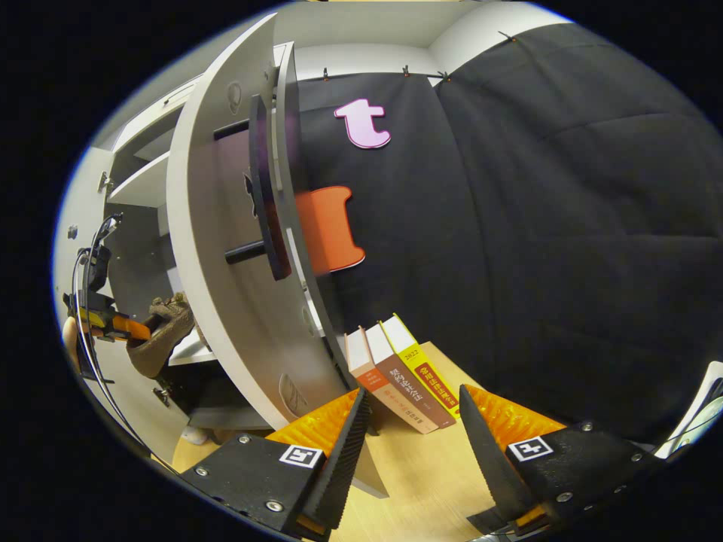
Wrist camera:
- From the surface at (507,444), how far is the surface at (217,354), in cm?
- ~14 cm
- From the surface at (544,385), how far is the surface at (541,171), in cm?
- ~96 cm
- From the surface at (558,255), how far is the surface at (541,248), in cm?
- ~7 cm
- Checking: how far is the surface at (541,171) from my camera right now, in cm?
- ~54 cm
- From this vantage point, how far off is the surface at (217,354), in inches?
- ~4 in
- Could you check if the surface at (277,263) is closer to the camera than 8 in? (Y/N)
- Y
